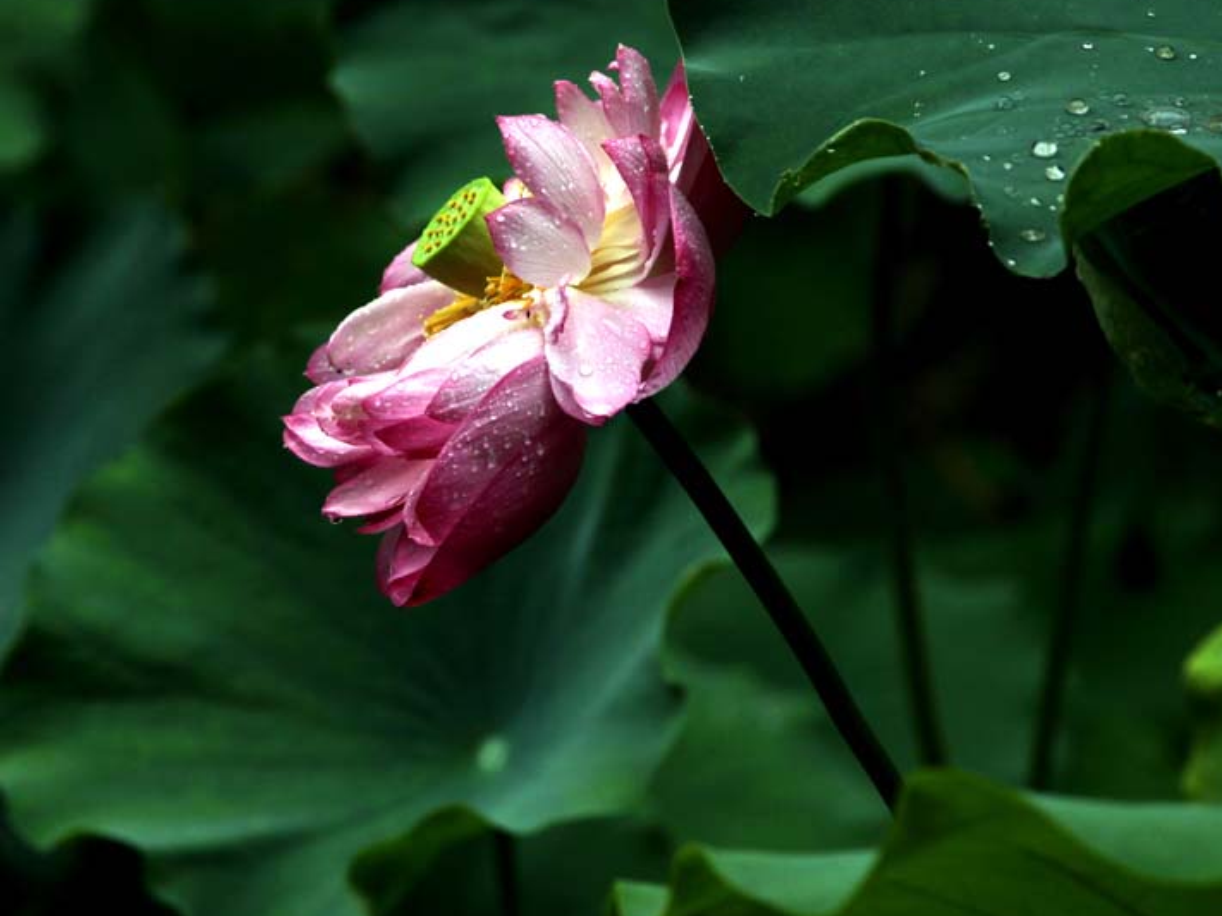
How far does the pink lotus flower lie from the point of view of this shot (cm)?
About 100.7 cm.
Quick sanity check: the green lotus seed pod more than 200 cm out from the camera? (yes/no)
No.
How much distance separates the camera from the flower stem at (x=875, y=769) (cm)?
About 105.4 cm.
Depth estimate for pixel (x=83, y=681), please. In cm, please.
About 156.9 cm.
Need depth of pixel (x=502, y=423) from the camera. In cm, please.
About 98.4 cm.
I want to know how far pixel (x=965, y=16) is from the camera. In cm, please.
About 107.8 cm.
